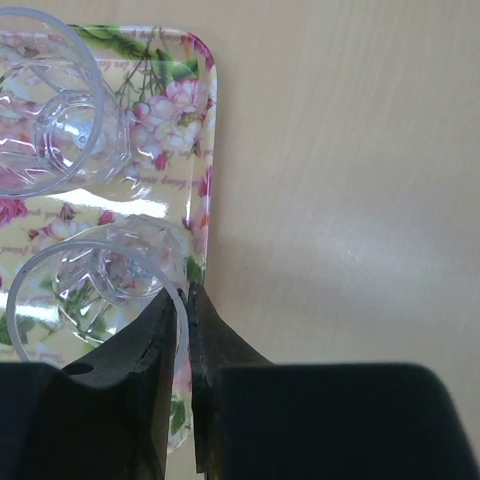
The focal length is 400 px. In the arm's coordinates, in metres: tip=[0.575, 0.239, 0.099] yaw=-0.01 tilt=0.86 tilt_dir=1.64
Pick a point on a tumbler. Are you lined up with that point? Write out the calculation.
Tumbler: at (110, 280)
Going straight down, the gripper lands at: (196, 279)
Offset right in the image ≈ -0.047 m
Offset up in the image ≈ -0.001 m
Image right, in the arm's axes = (cos(yaw), sin(yaw)) = (cos(-0.01), sin(-0.01)) = (1.000, -0.010)
Image up, in the arm's axes = (-sin(yaw), cos(yaw)) = (0.010, 1.000)
Move = offset right × image right + offset up × image up = -0.047 × (1.000, -0.010) + (-0.001) × (0.010, 1.000) = (-0.047, -0.001) m
Goal = tip + move = (0.575, 0.239) + (-0.047, -0.001) = (0.528, 0.238) m
Length of the move = √((-0.047)² + (-0.001)²) = 0.047 m
Lined up (within 0.02 m)? 0.047 ≥ 0.02, so no
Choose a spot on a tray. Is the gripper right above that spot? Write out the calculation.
Tray: at (210, 100)
Going straight down, the gripper lands at: (196, 279)
Offset right in the image ≈ 0.008 m
Offset up in the image ≈ 0.084 m
Image right, in the arm's axes = (cos(yaw), sin(yaw)) = (cos(-0.01), sin(-0.01)) = (1.000, -0.010)
Image up, in the arm's axes = (-sin(yaw), cos(yaw)) = (0.010, 1.000)
Move = offset right × image right + offset up × image up = 0.008 × (1.000, -0.010) + 0.084 × (0.010, 1.000) = (0.009, 0.084) m
Goal = tip + move = (0.575, 0.239) + (0.009, 0.084) = (0.584, 0.323) m
Length of the move = √(0.009² + 0.084²) = 0.084 m
Lined up (within 0.02 m)? 0.084 ≥ 0.02, so no
